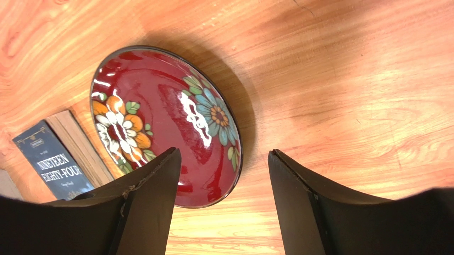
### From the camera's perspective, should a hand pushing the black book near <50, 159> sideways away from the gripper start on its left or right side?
right

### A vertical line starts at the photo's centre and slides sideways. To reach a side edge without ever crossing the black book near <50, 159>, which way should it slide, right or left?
right

